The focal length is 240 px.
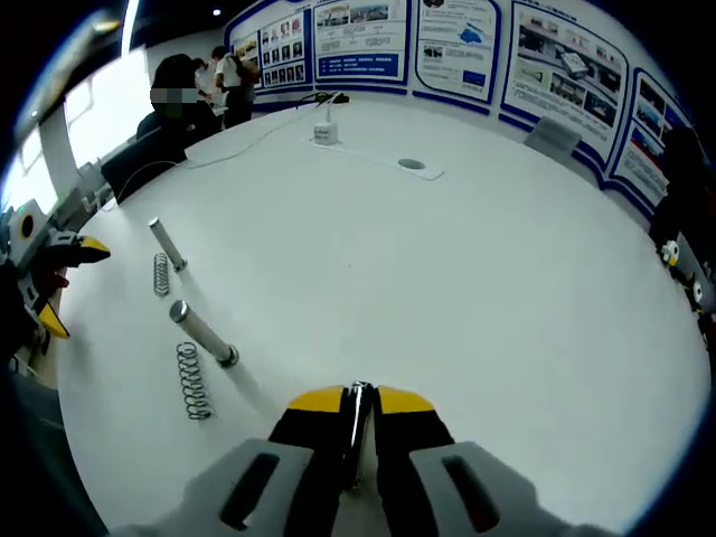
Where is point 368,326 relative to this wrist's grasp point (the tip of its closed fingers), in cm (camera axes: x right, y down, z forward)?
(0.0, -3.0, 2.4)

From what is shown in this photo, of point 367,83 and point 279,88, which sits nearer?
point 367,83

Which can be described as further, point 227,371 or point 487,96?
point 487,96

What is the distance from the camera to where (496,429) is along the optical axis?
0.331 ft

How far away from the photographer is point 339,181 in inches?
10.79

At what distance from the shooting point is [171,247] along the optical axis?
16.2cm

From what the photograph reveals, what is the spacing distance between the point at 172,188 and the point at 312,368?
428mm

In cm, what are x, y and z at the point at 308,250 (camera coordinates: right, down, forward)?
(-4.5, -2.2, 19.4)

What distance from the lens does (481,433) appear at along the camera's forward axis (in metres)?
0.100

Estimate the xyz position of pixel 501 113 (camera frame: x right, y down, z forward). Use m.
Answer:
(1.078, -1.259, 1.250)

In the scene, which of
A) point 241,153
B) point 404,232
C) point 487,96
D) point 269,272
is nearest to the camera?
point 269,272

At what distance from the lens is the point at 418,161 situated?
1.079 ft

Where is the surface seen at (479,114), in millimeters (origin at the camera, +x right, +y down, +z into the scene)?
(939, -1297, 1382)

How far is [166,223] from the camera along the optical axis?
23.4cm

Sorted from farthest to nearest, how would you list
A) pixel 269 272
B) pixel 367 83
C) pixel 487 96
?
pixel 367 83, pixel 487 96, pixel 269 272

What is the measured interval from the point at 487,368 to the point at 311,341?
114 mm

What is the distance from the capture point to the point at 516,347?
5.33 inches

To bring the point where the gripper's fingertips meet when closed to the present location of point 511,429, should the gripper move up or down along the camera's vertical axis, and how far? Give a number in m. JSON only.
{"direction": "down", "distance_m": 0.031}

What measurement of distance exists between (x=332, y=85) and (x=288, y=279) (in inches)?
109.79

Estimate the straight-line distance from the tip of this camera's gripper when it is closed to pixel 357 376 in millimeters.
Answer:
8

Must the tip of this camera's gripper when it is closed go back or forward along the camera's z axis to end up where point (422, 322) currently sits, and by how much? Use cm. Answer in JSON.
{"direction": "forward", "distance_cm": 2.5}

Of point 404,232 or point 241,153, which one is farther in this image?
point 241,153

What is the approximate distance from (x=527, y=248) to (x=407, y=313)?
161mm

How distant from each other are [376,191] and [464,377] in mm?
212

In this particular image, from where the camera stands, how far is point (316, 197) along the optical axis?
0.250 m

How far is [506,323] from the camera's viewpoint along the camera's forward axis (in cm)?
14.8

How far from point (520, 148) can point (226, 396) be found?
2.706ft
